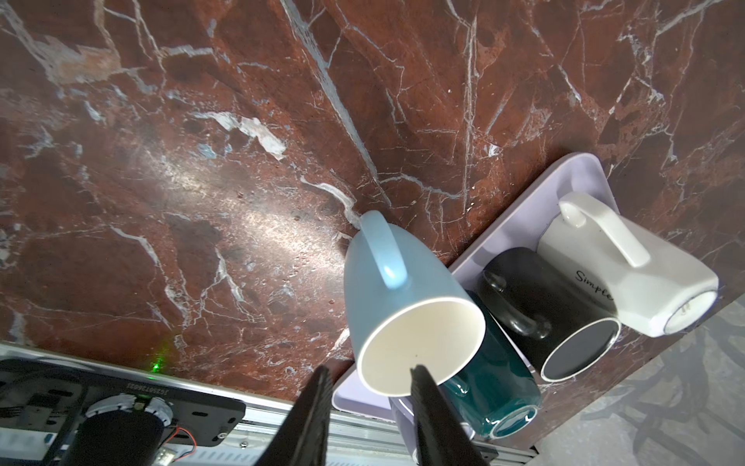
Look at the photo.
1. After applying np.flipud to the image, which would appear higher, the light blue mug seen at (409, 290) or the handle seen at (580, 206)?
the light blue mug
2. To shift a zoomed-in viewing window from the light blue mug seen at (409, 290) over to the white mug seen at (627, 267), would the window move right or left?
right
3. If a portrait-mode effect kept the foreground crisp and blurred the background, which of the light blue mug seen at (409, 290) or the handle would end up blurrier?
the handle
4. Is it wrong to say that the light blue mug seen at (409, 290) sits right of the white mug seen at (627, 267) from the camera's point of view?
yes
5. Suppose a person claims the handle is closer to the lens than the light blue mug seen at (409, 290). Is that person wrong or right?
wrong
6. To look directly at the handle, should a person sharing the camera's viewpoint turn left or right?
right
